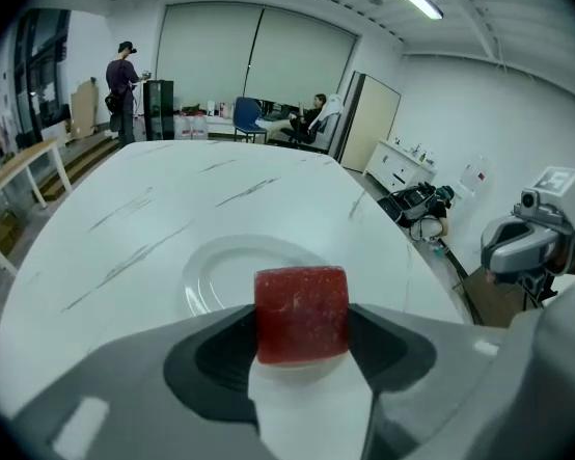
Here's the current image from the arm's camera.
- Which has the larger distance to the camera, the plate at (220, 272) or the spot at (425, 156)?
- The spot at (425, 156)
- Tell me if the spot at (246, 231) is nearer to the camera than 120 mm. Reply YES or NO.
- NO
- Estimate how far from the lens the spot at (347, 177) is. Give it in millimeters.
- 432 mm
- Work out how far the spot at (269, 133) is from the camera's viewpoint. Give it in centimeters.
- 235 cm
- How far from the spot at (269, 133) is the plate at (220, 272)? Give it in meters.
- 2.75 m
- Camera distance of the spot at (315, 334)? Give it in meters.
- 0.08 m
